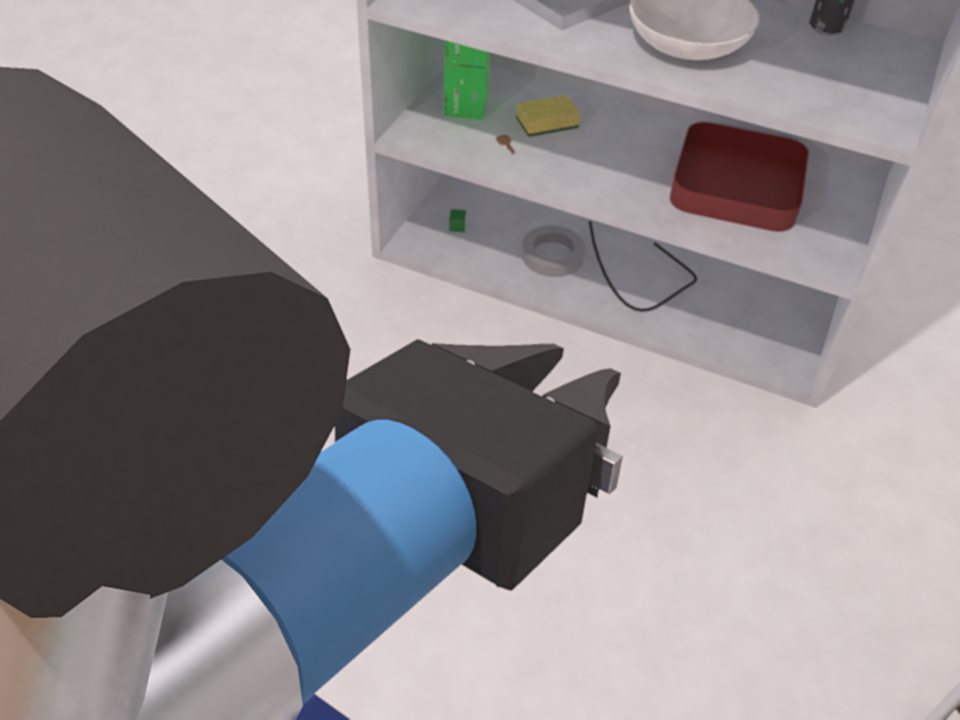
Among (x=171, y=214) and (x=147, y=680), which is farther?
(x=147, y=680)

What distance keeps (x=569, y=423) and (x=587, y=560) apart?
3.685 ft

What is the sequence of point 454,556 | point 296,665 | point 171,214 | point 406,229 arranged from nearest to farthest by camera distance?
point 171,214, point 296,665, point 454,556, point 406,229

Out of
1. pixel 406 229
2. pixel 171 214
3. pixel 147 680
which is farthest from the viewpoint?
pixel 406 229

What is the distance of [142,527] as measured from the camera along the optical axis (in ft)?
0.603

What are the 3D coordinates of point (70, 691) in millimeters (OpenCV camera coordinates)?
(-78, 63, 186)

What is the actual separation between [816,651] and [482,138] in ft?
3.092

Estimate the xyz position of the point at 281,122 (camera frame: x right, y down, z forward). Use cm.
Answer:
(-42.4, -50.7, 209.4)

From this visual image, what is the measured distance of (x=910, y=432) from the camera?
5.181ft

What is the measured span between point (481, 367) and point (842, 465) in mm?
1314

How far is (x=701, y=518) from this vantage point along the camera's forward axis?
1.455 meters

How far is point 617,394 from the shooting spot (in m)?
1.612

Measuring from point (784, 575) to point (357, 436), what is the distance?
122.6 centimetres

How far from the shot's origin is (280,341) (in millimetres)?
181

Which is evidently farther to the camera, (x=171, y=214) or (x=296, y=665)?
(x=296, y=665)

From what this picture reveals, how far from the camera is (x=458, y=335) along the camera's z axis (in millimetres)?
1689

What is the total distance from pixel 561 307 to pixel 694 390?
27.3cm

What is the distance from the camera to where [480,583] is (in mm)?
1369

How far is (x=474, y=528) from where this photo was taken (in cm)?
29.9

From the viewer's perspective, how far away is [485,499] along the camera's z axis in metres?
0.297

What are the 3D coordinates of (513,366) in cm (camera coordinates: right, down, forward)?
(1.2, 0.2, 36.5)

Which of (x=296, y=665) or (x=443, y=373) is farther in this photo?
(x=443, y=373)

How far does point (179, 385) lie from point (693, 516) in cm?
135.9
